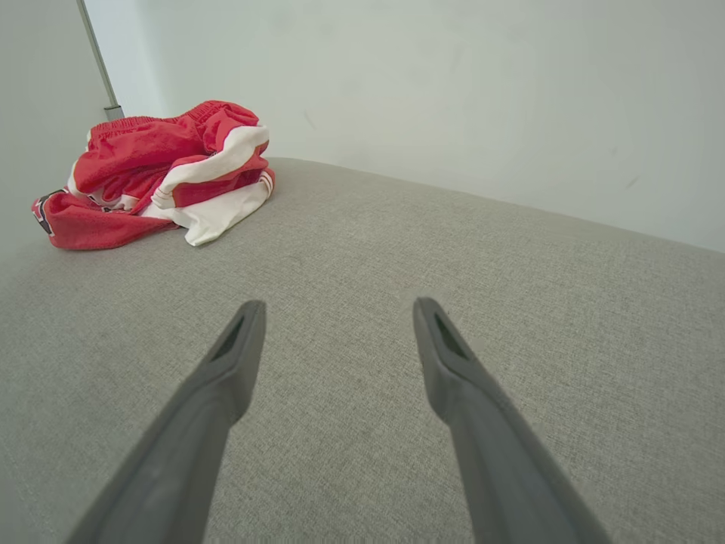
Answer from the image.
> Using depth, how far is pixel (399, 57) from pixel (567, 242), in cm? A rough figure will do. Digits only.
46
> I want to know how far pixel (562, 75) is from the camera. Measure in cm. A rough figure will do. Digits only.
51
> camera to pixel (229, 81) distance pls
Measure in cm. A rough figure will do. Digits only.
88
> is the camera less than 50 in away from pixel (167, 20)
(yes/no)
Yes.
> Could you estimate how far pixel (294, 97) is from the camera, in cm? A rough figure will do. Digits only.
79
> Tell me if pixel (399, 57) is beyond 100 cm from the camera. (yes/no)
No.
